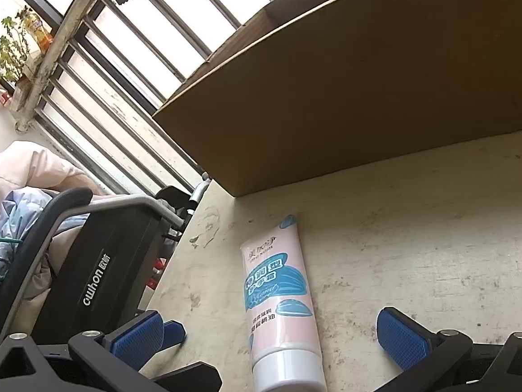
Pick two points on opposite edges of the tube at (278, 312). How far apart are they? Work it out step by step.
Real size ≈ 3.4 cm
Endpoints: (248, 317), (313, 308)
Size in pixels = √((313 − 248)² + (317 − 308)²) = 66 px
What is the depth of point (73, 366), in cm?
7.5
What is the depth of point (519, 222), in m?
0.133
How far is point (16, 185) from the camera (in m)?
0.450
